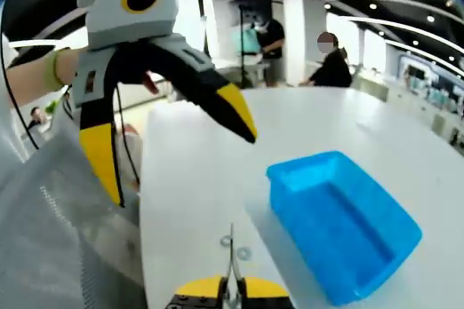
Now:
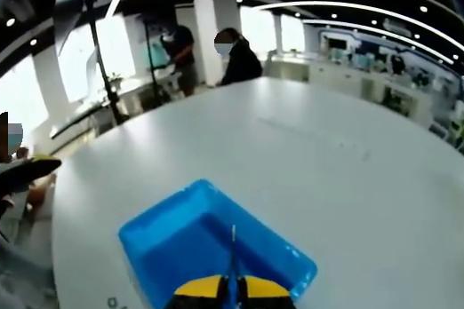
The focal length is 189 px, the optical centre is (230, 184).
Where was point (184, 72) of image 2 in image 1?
[271, 64]
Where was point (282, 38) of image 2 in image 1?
[364, 54]
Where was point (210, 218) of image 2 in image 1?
[333, 186]
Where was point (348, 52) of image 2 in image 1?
[425, 84]
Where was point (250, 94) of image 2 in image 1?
[344, 100]
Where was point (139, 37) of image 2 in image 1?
[231, 21]
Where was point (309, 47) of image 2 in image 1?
[389, 70]
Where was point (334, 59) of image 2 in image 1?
[412, 88]
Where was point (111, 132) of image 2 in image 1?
hidden
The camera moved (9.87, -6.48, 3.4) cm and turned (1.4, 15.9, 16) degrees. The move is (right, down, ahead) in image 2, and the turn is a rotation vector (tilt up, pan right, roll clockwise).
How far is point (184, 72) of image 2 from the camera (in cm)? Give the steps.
In image 1: (271, 64)
Lens distortion: too large to triangulate
Depth by eye ≈ 203.1 cm
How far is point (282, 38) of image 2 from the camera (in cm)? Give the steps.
In image 1: (364, 54)
Lens distortion: too large to triangulate
Depth by eye ≈ 389.4 cm
